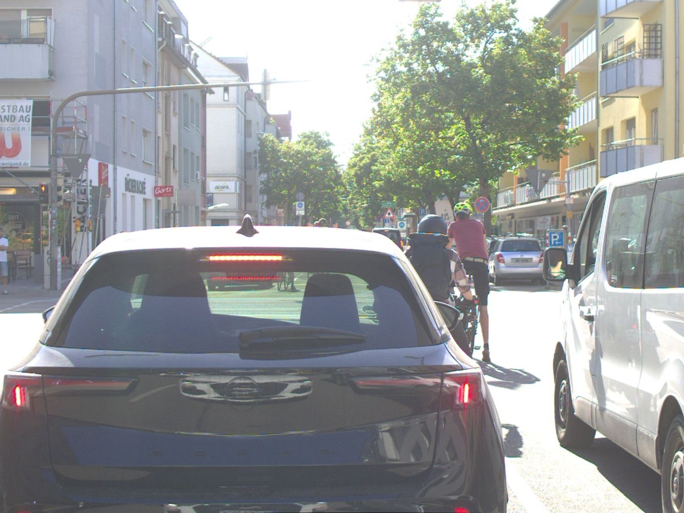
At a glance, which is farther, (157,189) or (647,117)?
(157,189)

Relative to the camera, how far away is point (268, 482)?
443cm

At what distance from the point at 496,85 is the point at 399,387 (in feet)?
159

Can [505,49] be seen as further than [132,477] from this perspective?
Yes

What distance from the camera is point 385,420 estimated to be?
464 centimetres

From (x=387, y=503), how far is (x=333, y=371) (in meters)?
0.45

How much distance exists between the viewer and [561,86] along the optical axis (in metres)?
59.7

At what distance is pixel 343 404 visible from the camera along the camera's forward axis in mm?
4541

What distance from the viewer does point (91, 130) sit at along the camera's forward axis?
4463 centimetres

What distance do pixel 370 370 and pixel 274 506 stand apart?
1.78 feet

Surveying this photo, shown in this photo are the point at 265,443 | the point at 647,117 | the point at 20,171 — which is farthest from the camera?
the point at 647,117

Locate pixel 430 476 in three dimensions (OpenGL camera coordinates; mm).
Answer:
(280, -689, -4628)

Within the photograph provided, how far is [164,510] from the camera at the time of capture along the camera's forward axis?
4.53 meters

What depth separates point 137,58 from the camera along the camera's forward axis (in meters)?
55.1

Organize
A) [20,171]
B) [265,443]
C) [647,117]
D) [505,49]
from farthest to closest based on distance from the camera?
[505,49] → [647,117] → [20,171] → [265,443]

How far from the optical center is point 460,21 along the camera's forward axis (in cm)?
5622

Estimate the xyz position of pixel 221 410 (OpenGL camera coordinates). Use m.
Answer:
(-0.38, -0.48, -4.57)

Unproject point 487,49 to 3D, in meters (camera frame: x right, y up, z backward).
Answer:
(5.91, 8.36, -59.57)

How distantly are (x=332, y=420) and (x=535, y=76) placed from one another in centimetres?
4903

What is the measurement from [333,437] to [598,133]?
6495 cm

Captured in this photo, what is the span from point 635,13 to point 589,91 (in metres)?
15.1

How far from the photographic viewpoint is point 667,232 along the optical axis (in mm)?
7751

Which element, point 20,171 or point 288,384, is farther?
point 20,171
